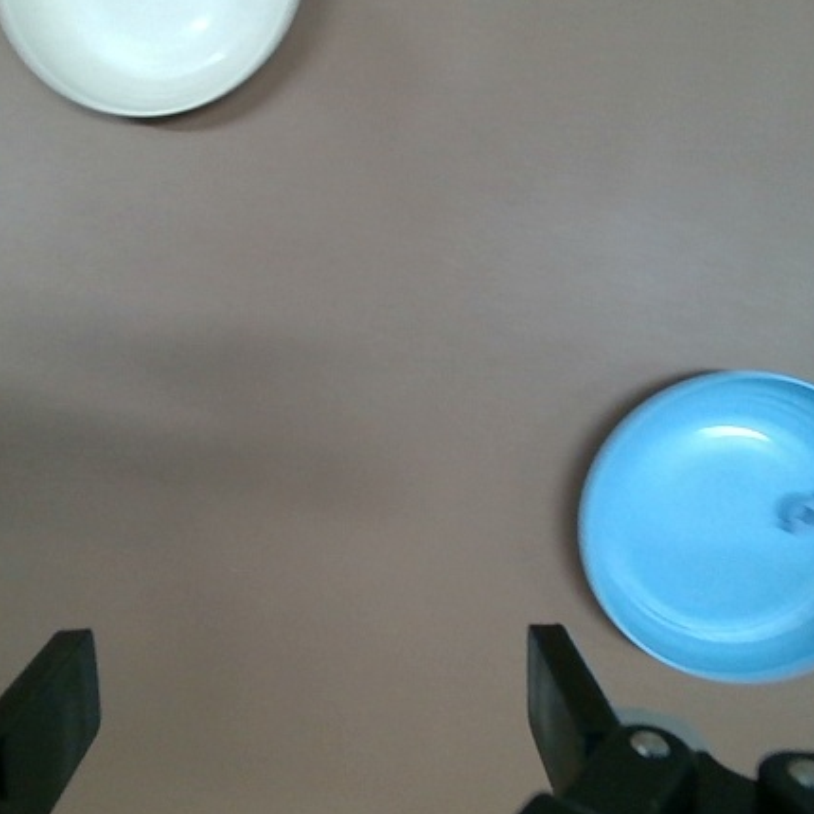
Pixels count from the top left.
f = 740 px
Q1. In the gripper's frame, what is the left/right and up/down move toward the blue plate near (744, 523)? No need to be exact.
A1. It's 261 mm to the right and 74 mm down in the gripper's frame.

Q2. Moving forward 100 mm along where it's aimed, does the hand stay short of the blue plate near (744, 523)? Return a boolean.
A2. true

